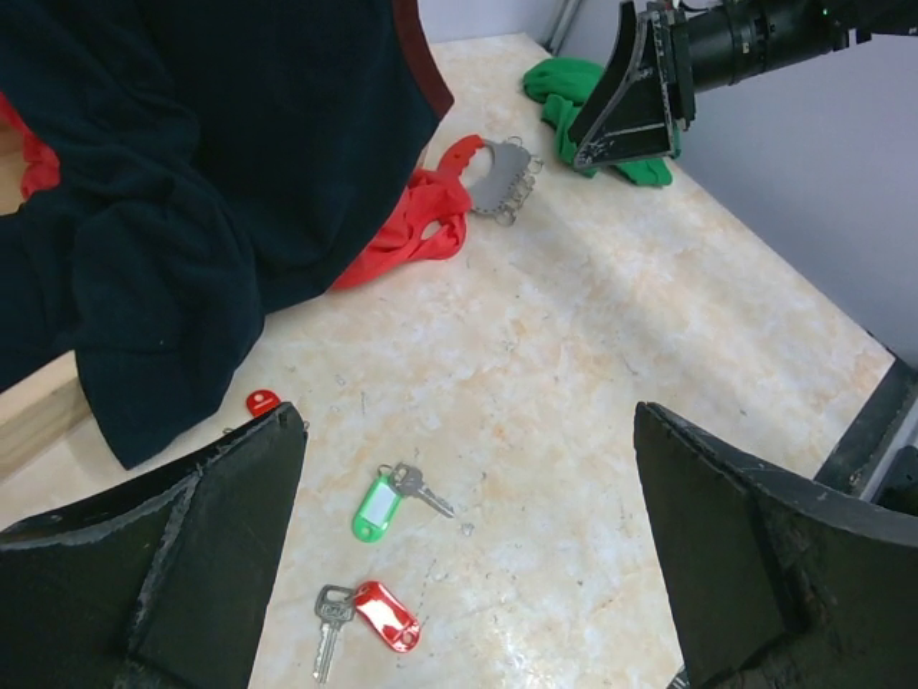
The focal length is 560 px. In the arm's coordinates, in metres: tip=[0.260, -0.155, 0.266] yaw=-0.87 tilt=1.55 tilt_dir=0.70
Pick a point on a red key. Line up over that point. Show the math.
Red key: pixel (387, 616)
Going straight down, the gripper lands at: (366, 625)
Gap right in the picture ≈ 0.012 m
Gap up in the picture ≈ 0.005 m
Picture right, in the arm's axes = (cos(yaw), sin(yaw)) = (cos(-0.87), sin(-0.87)) = (0.645, -0.764)
Picture up, in the arm's axes = (-sin(yaw), cos(yaw)) = (0.764, 0.645)
Move = gap right · picture right + gap up · picture up = 0.012 · (0.645, -0.764) + 0.005 · (0.764, 0.645) = (0.012, -0.006) m
Goal = tip + move = (0.260, -0.155) + (0.012, -0.006) = (0.272, -0.161) m
Distance to move = √(0.012² + (-0.006)²) = 0.013 m
Lined up already (within 0.02 m)? 0.013 < 0.02, so yes
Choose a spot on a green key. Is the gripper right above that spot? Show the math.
Green key: pixel (380, 503)
Going straight down, the gripper lands at: (366, 625)
Gap right in the picture ≈ 0.001 m
Gap up in the picture ≈ 0.077 m
Picture right, in the arm's axes = (cos(yaw), sin(yaw)) = (cos(-0.87), sin(-0.87)) = (0.645, -0.764)
Picture up, in the arm's axes = (-sin(yaw), cos(yaw)) = (0.764, 0.645)
Move = gap right · picture right + gap up · picture up = 0.001 · (0.645, -0.764) + 0.077 · (0.764, 0.645) = (0.059, 0.049) m
Goal = tip + move = (0.260, -0.155) + (0.059, 0.049) = (0.319, -0.106) m
Distance to move = √(0.059² + 0.049²) = 0.077 m
Lined up (within 0.02 m)? 0.077 ≥ 0.02, so no
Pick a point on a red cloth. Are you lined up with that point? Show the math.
Red cloth: pixel (43, 172)
Going straight down, the gripper lands at: (366, 625)
Gap right in the picture ≈ -0.273 m
Gap up in the picture ≈ 0.266 m
Picture right, in the arm's axes = (cos(yaw), sin(yaw)) = (cos(-0.87), sin(-0.87)) = (0.645, -0.764)
Picture up, in the arm's axes = (-sin(yaw), cos(yaw)) = (0.764, 0.645)
Move = gap right · picture right + gap up · picture up = -0.273 · (0.645, -0.764) + 0.266 · (0.764, 0.645) = (0.027, 0.380) m
Goal = tip + move = (0.260, -0.155) + (0.027, 0.380) = (0.287, 0.225) m
Distance to move = √(0.027² + 0.380²) = 0.381 m
Lined up (within 0.02 m)? 0.381 ≥ 0.02, so no
